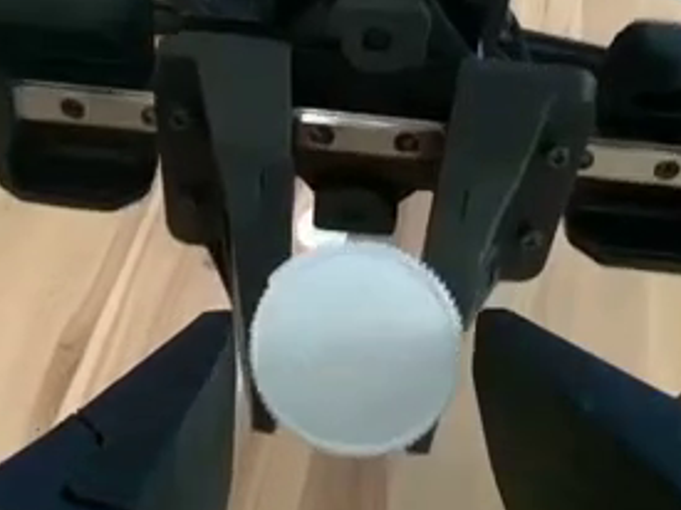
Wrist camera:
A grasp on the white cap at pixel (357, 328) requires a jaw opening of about 2.6 cm.
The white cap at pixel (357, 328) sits 9.9 cm from the camera.
